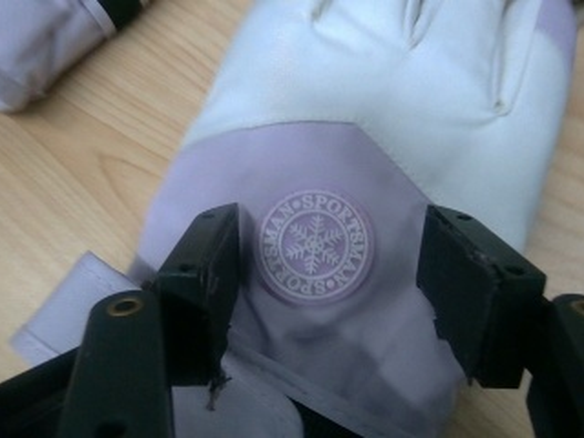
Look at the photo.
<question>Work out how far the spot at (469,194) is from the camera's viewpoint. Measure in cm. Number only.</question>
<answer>10.8</answer>
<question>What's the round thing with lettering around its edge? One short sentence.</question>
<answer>It's a circular Sportsman logo with a snowflake in the middle.</answer>
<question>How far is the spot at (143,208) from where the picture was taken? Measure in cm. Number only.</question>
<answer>14.2</answer>
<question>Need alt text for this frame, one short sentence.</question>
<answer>A gripper's two black fingers are over a pale lilac and white glove on a light wooden surface.</answer>
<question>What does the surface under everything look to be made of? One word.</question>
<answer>Wood</answer>
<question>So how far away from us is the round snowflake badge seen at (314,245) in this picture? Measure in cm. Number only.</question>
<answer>10.0</answer>
